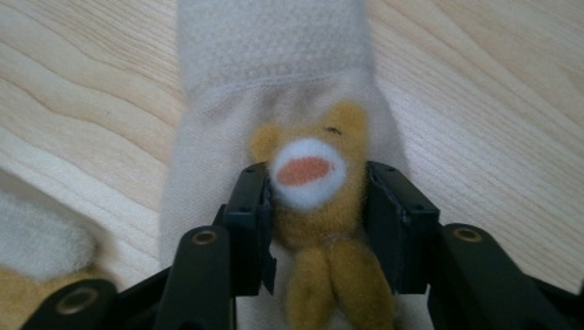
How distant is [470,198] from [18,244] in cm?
17.5

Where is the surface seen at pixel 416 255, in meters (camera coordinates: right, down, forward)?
(0.030, 0.021, 0.070)

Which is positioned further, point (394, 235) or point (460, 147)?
point (460, 147)

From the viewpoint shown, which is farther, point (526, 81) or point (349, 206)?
point (526, 81)

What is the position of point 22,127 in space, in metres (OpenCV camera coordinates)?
(-0.109, -0.016, 0.121)

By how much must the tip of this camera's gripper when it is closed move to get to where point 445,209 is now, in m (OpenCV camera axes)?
(0.051, 0.009, 0.003)

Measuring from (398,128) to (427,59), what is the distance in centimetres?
3.4

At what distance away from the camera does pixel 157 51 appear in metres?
0.127

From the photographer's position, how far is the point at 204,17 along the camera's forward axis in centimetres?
11.4

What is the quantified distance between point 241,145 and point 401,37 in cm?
8.6

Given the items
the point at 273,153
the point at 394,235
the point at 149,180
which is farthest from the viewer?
the point at 149,180

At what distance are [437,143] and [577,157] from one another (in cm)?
5.6

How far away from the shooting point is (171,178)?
116 mm

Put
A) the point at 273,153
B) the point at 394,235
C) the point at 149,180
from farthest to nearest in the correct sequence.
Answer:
the point at 149,180
the point at 273,153
the point at 394,235

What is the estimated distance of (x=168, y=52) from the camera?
0.415 ft

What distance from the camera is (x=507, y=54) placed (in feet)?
0.414

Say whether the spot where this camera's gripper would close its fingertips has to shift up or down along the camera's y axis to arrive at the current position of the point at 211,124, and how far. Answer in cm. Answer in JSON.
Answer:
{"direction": "up", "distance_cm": 2.2}

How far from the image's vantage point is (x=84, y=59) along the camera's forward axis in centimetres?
12.6

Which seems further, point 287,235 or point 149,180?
point 149,180

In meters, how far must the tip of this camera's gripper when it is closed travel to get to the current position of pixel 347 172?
0.027

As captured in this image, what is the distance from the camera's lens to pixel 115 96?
0.405 ft

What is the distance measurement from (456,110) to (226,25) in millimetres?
98

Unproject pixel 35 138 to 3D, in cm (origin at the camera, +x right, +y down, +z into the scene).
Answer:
(-10.4, -1.1, 12.0)

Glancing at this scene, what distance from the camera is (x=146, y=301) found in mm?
61

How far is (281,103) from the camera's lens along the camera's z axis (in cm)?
9.8

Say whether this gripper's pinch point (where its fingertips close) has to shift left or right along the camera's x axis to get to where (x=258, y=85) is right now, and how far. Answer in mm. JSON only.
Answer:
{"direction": "left", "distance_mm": 20}

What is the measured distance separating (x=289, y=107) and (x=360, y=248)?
1.94 inches
